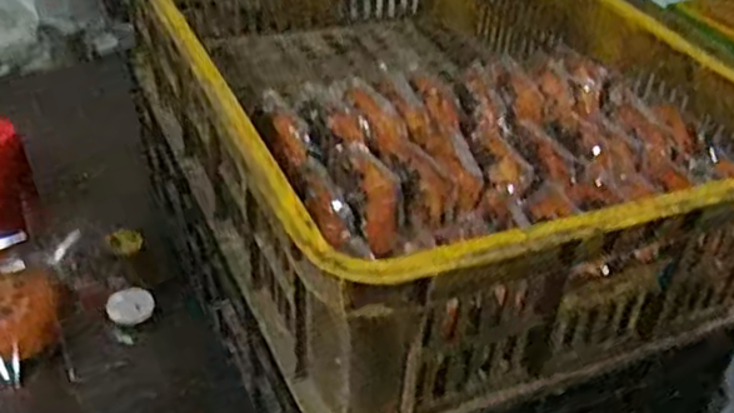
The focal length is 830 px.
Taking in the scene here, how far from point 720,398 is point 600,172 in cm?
20.5

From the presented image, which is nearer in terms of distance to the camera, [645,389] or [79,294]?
[645,389]

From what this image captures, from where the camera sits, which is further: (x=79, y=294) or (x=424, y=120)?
(x=79, y=294)

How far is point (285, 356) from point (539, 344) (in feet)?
0.569

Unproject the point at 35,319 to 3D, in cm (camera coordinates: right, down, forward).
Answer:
(-28.5, 9.9, 76.4)

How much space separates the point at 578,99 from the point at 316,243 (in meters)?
0.375

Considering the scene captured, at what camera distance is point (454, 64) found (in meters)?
0.765

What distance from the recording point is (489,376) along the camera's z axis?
1.831 feet

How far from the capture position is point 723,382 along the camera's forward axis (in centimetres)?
63.1

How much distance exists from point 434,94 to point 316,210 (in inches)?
7.80

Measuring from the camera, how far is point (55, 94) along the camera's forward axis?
2.007m

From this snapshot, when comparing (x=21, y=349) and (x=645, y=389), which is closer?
(x=645, y=389)

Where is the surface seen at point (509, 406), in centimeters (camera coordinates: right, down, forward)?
(10.0, 13.9, 57.1)

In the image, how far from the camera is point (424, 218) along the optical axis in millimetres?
596

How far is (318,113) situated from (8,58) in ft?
6.599

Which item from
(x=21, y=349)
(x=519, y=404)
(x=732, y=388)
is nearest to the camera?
(x=519, y=404)

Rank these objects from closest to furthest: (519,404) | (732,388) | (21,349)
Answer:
(519,404) < (732,388) < (21,349)

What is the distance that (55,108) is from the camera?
6.616ft

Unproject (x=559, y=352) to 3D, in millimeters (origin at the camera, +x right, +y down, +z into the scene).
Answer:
(136, 102, 571)

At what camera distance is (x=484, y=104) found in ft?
2.364

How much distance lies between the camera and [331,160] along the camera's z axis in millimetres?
627

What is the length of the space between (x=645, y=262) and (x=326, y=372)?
231mm

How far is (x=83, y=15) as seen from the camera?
8.659ft
